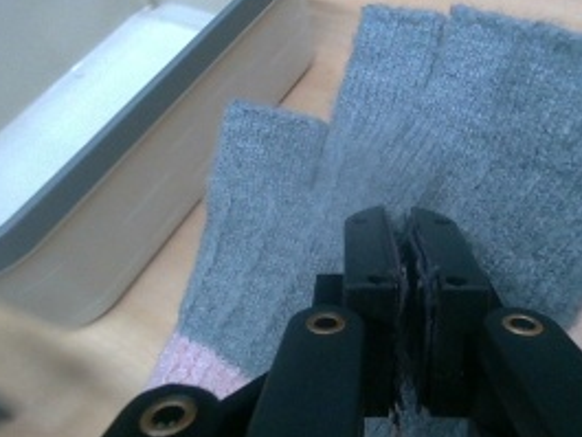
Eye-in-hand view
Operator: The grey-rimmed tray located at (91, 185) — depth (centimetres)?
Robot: 21.5 centimetres
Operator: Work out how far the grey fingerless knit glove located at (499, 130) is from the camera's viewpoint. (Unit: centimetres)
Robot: 10.6 centimetres
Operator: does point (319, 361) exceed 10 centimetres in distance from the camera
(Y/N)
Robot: N
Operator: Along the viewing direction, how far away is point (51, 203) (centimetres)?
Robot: 20.3 centimetres
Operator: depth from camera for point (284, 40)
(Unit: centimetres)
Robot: 29.5 centimetres
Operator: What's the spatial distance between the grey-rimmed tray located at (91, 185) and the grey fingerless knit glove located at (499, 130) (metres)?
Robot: 0.172 metres
